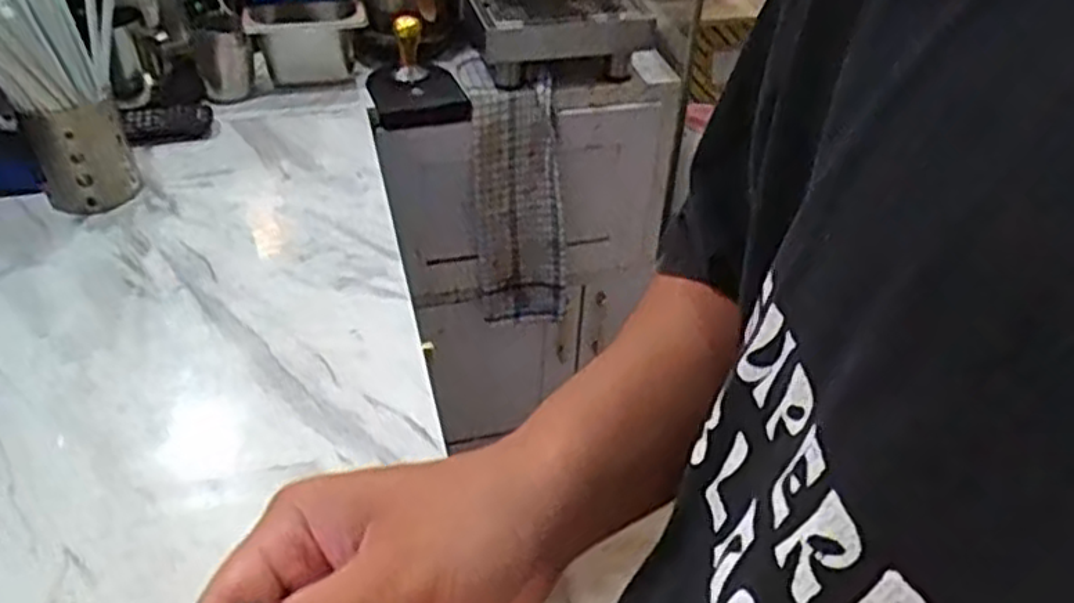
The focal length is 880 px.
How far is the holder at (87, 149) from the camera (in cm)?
98.3
